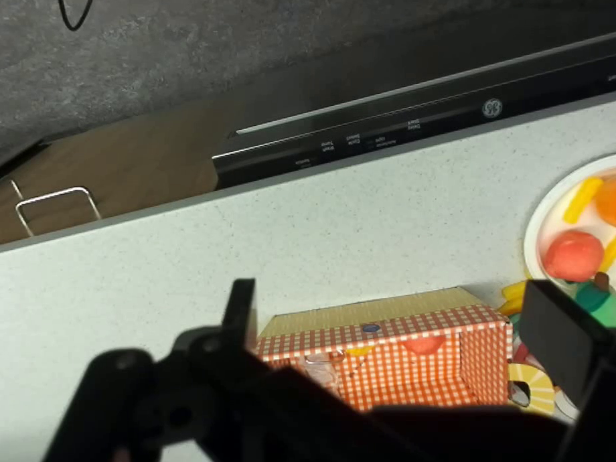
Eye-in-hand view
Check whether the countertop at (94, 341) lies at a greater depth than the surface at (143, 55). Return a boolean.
false
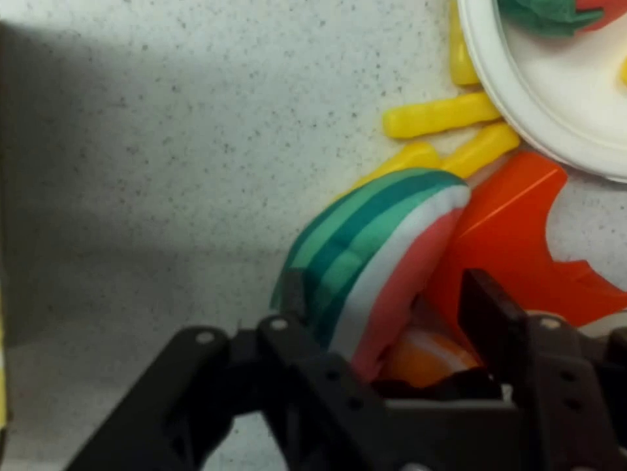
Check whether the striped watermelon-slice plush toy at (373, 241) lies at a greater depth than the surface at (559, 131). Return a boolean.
false
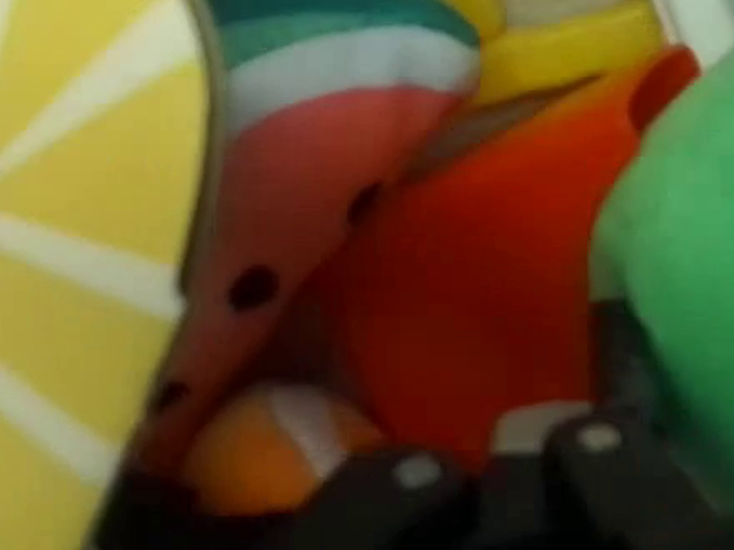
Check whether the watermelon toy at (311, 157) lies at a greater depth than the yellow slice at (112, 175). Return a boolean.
true
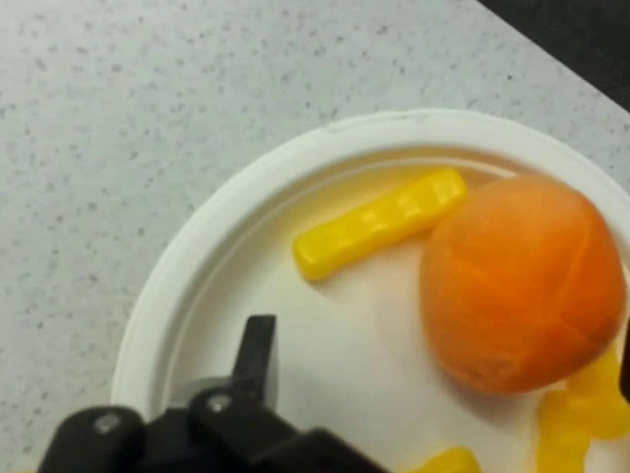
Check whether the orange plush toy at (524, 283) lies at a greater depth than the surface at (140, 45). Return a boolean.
false
